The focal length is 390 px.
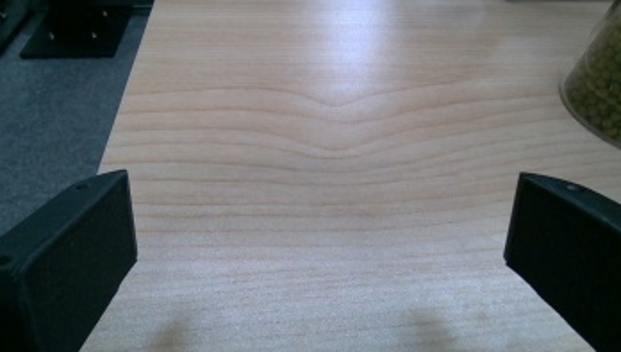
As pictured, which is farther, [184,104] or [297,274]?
[184,104]

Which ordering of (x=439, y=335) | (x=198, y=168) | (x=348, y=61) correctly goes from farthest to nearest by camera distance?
1. (x=348, y=61)
2. (x=198, y=168)
3. (x=439, y=335)

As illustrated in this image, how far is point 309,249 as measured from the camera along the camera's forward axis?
0.411ft

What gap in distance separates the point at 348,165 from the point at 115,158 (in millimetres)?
88

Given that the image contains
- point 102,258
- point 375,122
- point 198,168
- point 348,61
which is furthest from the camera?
point 348,61

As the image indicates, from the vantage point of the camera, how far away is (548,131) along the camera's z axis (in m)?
0.165

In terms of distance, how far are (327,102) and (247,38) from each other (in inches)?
2.39

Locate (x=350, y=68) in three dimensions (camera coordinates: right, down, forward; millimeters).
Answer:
(19, -50, 182)

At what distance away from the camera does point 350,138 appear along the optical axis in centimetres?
15.5

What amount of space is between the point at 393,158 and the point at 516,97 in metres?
0.071

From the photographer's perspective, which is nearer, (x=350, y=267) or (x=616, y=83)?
(x=350, y=267)

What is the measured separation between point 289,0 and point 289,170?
0.122 metres

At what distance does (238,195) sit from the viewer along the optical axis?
0.444 feet

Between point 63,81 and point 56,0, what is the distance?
26.2cm

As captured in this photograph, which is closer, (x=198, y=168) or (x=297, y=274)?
(x=297, y=274)

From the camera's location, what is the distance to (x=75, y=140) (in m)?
0.928

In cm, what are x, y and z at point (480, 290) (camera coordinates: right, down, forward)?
(5.1, 3.4, 12.1)

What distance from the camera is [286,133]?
15.5cm

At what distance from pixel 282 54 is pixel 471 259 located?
0.401 ft

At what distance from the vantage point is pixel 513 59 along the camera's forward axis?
194mm

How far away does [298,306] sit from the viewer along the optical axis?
0.114 m

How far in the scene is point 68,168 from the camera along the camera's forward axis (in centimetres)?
87.7

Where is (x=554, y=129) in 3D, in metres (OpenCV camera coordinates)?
(0.100, -0.019, 0.165)
